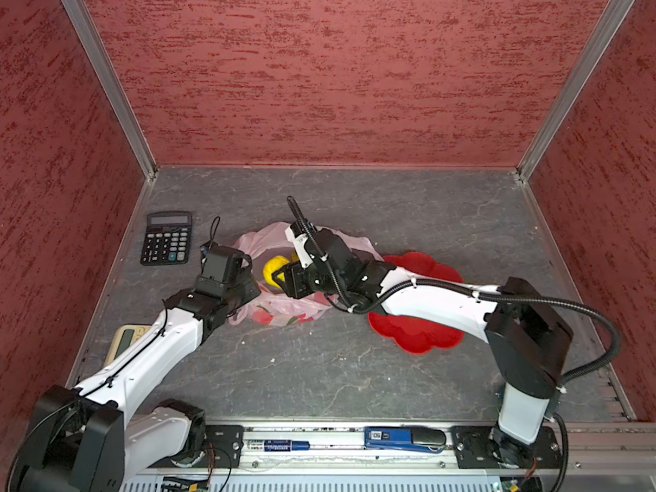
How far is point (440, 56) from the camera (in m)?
0.976
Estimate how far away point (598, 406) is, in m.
0.820
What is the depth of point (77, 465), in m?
0.402
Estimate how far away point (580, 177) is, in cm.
102.1
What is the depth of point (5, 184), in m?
0.697
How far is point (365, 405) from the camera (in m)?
0.810
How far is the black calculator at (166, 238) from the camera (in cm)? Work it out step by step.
Actual size ≈ 12.9 cm
Endpoints: (142, 238), (191, 238)
Apparent size = 191 - 142 = 49 px
Focal length ≈ 390 px
Depth = focal length * actual size / apparent size = 390 * 12.9 / 49 = 102.7 cm
